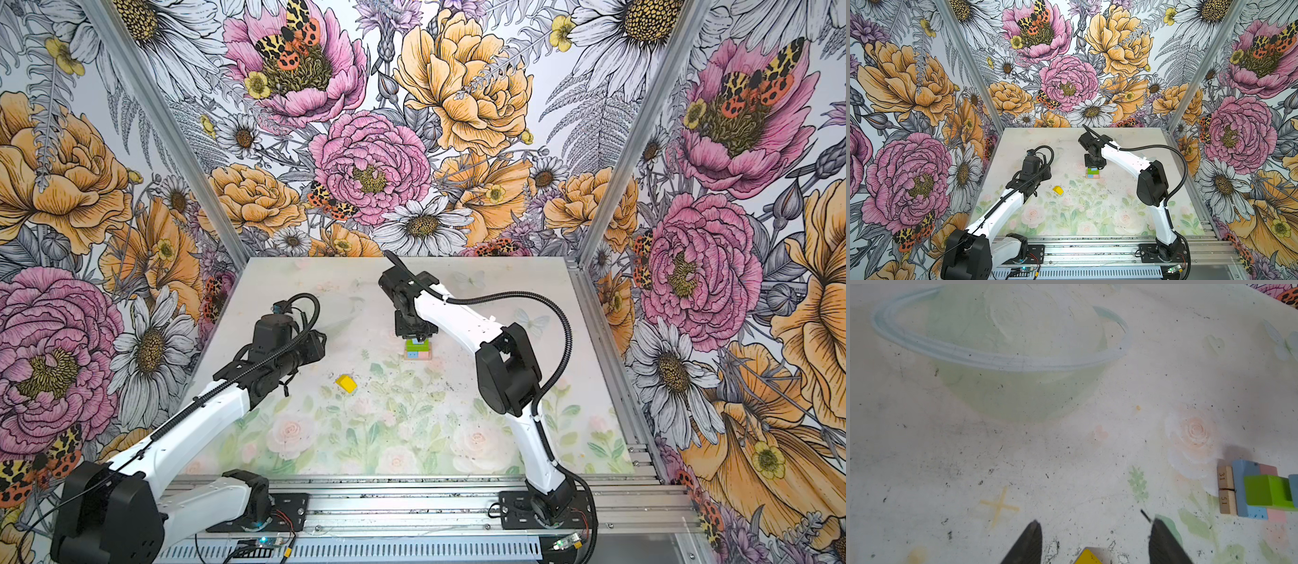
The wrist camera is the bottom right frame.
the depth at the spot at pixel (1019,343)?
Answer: It's about 0.263 m away.
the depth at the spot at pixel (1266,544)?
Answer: It's about 0.273 m away.
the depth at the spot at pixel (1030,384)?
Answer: It's about 0.253 m away.
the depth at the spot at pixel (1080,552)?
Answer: It's about 0.225 m away.
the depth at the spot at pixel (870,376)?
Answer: It's about 0.220 m away.
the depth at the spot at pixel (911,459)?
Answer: It's about 0.212 m away.
